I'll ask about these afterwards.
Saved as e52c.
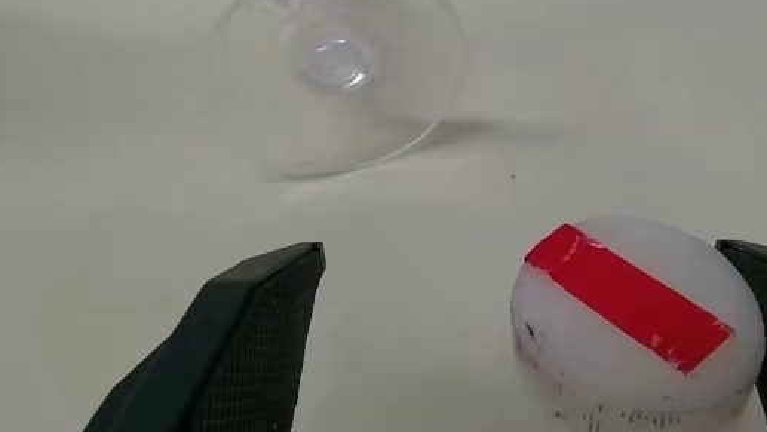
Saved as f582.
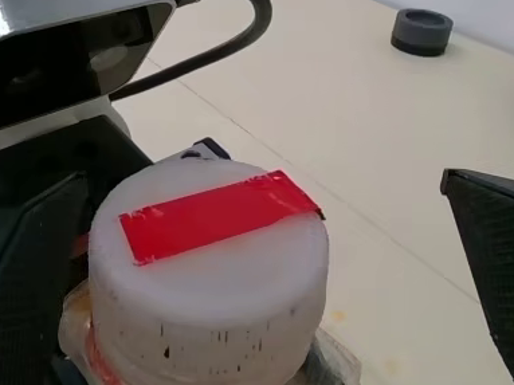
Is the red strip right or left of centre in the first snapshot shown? right
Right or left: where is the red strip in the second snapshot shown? left
